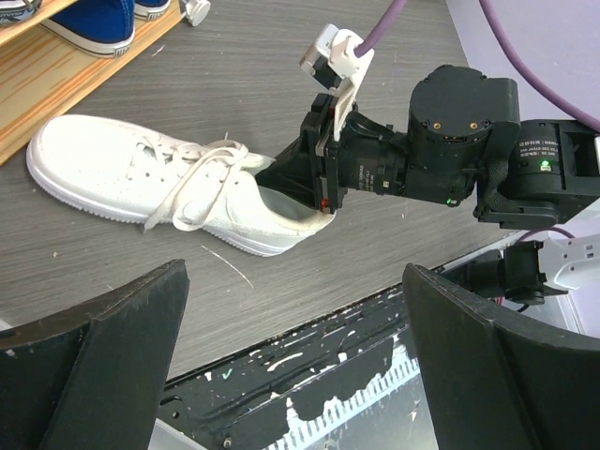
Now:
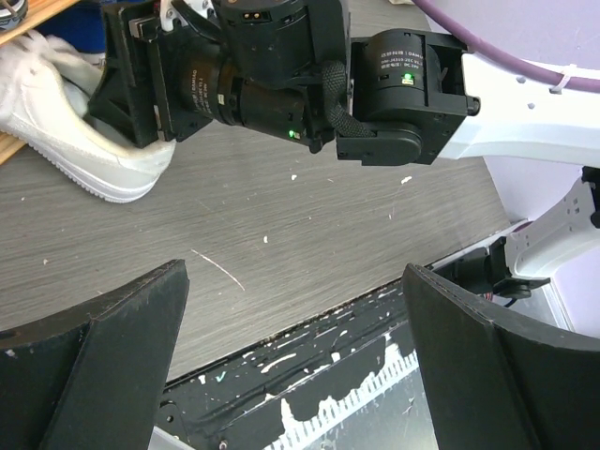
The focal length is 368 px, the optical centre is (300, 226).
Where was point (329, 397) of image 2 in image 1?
[334, 397]
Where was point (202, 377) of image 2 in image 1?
[208, 374]
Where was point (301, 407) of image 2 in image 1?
[306, 406]
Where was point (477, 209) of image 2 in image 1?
hidden
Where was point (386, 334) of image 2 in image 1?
[394, 335]
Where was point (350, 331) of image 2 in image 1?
[358, 331]
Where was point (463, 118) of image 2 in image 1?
moved
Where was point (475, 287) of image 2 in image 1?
[486, 290]
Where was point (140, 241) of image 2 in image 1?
[149, 235]
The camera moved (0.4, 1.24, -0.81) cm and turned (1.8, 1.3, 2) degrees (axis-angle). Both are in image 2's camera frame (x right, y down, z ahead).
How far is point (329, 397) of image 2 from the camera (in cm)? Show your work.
Match in image 1: (334, 397)
Lens distortion: small
Corrected for the turn = (334, 397) rotated by (-1.8, -1.3, -2) degrees = (332, 410)
Parallax in y = 410 − 397 = 13 px
Pixels from centre = 410 − 226 = 184 px
Depth = (focal length × move down − pixels from centre × move ahead) ÷ parallax = (368 × 1.24 − 184 × (-0.81)) ÷ 13 = (456.32 − (-149.04)) ÷ 13 = 605.36 ÷ 13 = 46.6 cm
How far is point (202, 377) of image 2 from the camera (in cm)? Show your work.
Match in image 1: (208, 374)
Lens distortion: small
Corrected for the turn = (208, 374) rotated by (-1.8, -1.3, -2) degrees = (203, 392)
Parallax in y = 392 − 377 = 15 px
Pixels from centre = 392 − 226 = 166 px
Depth = (focal length × move down − pixels from centre × move ahead) ÷ parallax = (368 × 1.24 − 166 × (-0.81)) ÷ 15 = (456.32 − (-134.46)) ÷ 15 = 590.78 ÷ 15 = 39.4 cm
